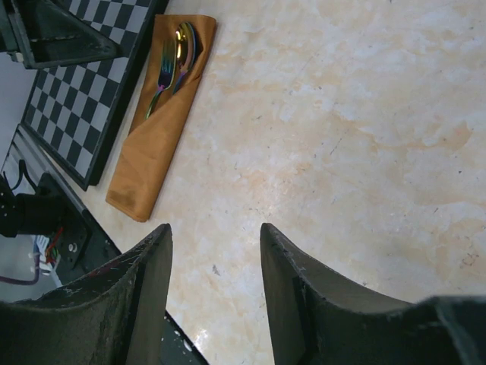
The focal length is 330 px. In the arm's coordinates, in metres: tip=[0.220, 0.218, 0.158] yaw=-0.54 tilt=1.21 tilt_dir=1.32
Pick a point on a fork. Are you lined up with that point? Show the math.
Fork: at (167, 64)
Where the gripper would land, going straight down: (331, 245)
Gap right in the image ≈ -0.174 m
Gap up in the image ≈ 0.220 m
Image right, in the arm's axes = (cos(yaw), sin(yaw)) = (cos(-0.54), sin(-0.54)) = (0.858, -0.514)
Image up, in the arm's axes = (-sin(yaw), cos(yaw)) = (0.514, 0.858)
Move = gap right × image right + gap up × image up = -0.174 × (0.858, -0.514) + 0.220 × (0.514, 0.858) = (-0.036, 0.278) m
Goal = tip + move = (0.220, 0.218) + (-0.036, 0.278) = (0.184, 0.496) m
Distance to move = √((-0.036)² + 0.278²) = 0.280 m
Lined up (within 0.02 m)? 0.280 ≥ 0.02, so no
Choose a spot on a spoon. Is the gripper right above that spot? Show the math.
Spoon: at (185, 33)
Where the gripper would land, going straight down: (331, 245)
Gap right in the image ≈ -0.135 m
Gap up in the image ≈ 0.239 m
Image right, in the arm's axes = (cos(yaw), sin(yaw)) = (cos(-0.54), sin(-0.54)) = (0.858, -0.514)
Image up, in the arm's axes = (-sin(yaw), cos(yaw)) = (0.514, 0.858)
Move = gap right × image right + gap up × image up = -0.135 × (0.858, -0.514) + 0.239 × (0.514, 0.858) = (0.007, 0.274) m
Goal = tip + move = (0.220, 0.218) + (0.007, 0.274) = (0.227, 0.492) m
Distance to move = √(0.007² + 0.274²) = 0.274 m
Lined up (within 0.02 m)? 0.274 ≥ 0.02, so no
